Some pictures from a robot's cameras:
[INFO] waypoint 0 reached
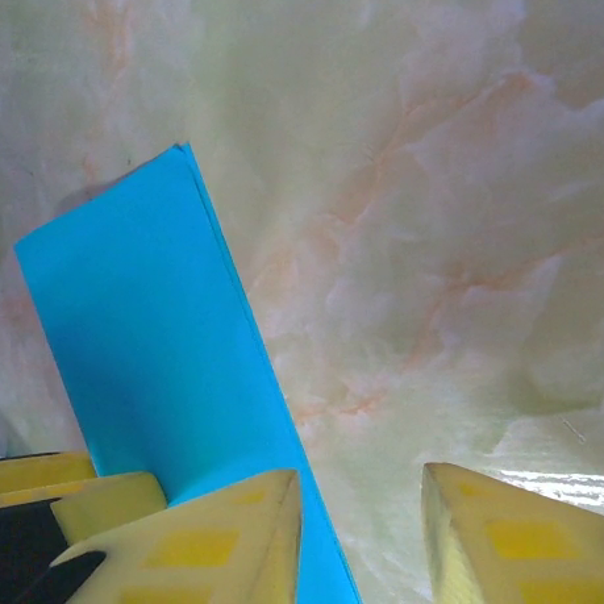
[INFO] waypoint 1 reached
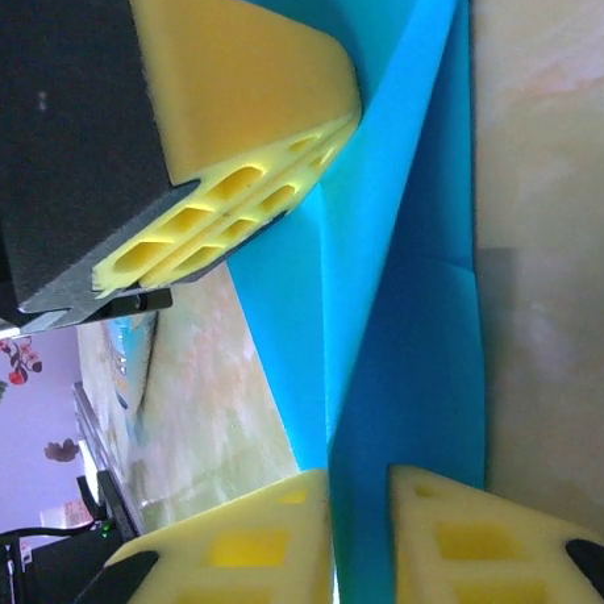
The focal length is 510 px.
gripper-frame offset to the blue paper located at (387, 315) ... 0.2 inches to the right, 1.1 inches up, 0.6 inches forward
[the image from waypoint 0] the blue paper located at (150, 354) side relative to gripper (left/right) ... Left
